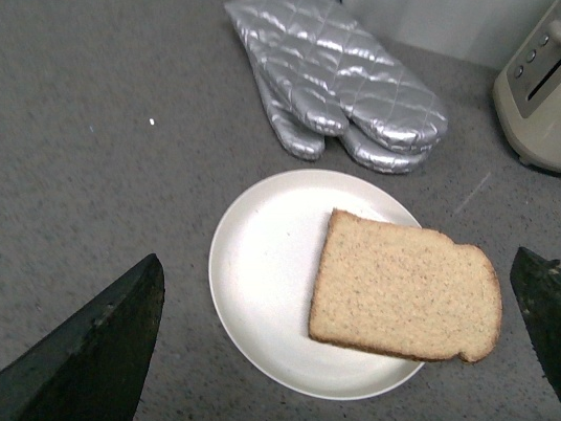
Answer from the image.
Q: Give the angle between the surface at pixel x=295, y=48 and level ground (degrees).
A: 6
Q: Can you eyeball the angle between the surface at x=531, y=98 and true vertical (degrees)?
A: 0
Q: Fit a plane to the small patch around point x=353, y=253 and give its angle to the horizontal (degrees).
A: 9
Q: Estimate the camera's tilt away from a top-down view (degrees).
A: 36
